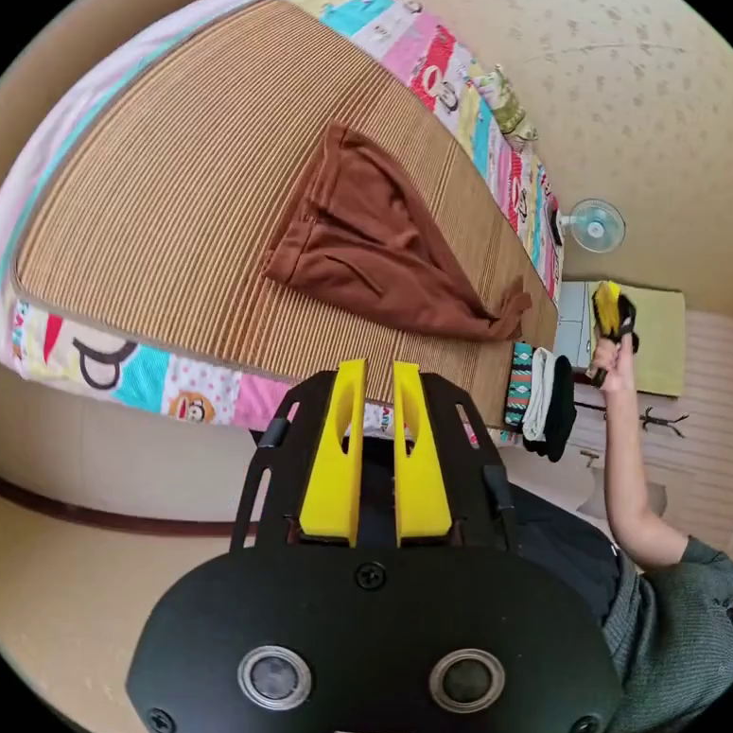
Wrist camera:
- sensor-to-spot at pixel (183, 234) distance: 30.7 cm
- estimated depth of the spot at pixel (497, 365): 97.1 cm
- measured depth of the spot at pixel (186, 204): 29.9 cm
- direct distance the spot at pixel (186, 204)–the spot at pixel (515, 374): 121.0 cm
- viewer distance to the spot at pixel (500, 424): 106.7 cm
